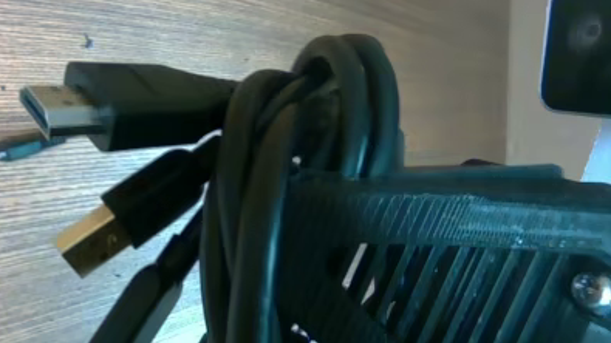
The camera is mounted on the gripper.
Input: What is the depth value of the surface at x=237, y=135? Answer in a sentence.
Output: The surface at x=237, y=135 sits about 9.3 cm away.
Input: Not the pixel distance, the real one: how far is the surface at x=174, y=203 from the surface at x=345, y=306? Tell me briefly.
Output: About 4.4 cm, straight-line.
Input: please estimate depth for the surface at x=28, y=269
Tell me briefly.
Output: 25.8 cm.
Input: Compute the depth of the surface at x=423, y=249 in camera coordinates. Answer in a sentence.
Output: It's about 8.8 cm away.
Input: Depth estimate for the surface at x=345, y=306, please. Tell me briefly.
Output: About 8.6 cm from the camera.
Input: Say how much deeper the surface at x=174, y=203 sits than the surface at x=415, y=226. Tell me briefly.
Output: Roughly 2.0 cm.
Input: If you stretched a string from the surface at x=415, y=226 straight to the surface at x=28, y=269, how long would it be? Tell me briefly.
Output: Straight line: 24.5 cm.
